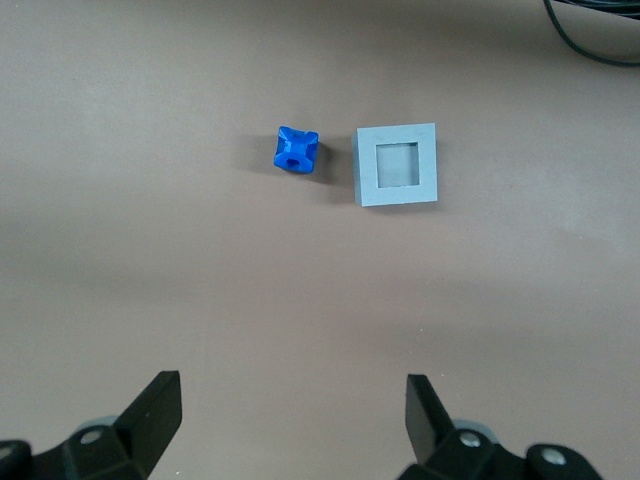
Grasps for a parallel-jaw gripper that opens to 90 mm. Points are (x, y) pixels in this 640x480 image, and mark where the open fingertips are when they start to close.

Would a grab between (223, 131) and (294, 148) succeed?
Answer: No

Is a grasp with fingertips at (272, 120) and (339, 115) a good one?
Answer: No

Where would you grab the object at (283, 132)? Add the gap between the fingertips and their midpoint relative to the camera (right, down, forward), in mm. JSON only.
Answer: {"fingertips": [[269, 146], [324, 156]], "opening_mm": 67, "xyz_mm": [-33, -107, 463]}

